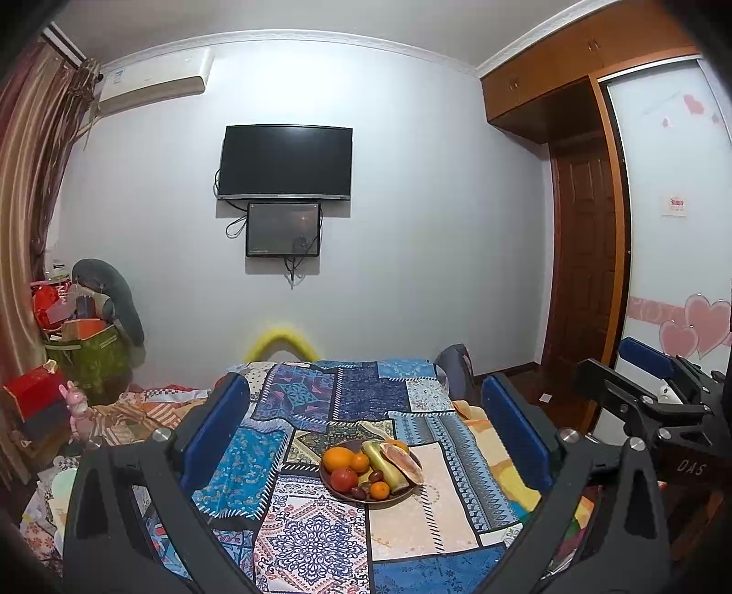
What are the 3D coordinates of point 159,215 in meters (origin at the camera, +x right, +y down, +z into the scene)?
(-1.176, -0.448, 1.236)

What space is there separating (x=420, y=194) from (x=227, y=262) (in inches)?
47.62

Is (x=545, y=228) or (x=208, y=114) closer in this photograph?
(x=208, y=114)

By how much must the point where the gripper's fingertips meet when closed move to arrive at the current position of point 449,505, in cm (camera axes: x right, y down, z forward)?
(14.4, 33.2, 24.2)

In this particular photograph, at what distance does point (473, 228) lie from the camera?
178.3 centimetres

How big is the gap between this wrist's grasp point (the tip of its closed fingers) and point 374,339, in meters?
1.584

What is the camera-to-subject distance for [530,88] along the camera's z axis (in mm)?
1207

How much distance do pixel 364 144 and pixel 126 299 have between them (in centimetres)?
165.5

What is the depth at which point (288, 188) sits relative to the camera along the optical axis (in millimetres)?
1368

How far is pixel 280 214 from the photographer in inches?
53.92

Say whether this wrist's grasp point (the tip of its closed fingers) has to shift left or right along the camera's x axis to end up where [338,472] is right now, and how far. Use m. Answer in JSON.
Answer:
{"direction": "left", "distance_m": 0.047}

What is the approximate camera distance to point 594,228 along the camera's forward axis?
1.512m

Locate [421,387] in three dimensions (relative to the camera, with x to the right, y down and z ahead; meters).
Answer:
(0.162, 0.277, 0.795)

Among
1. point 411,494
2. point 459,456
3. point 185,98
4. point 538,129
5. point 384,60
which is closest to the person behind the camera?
point 411,494

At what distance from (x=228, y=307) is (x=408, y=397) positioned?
1.139m

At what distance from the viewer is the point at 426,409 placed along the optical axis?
0.709m

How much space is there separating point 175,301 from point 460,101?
2321mm

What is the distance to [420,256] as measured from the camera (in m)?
1.701

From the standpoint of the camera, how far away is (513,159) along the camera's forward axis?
1.822m

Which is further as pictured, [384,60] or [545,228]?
[545,228]

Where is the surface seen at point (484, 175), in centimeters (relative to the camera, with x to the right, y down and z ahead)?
(84.4, -85.5, 175.8)

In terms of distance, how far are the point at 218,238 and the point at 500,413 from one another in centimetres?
157.2

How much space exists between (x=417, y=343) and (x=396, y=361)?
35.71 inches

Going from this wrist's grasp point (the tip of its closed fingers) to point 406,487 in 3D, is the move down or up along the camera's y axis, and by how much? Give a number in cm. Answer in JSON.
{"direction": "down", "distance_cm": 30.2}

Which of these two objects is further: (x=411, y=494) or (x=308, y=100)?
(x=308, y=100)

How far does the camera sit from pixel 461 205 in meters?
1.735

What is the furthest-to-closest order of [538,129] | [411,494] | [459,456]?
[538,129]
[459,456]
[411,494]
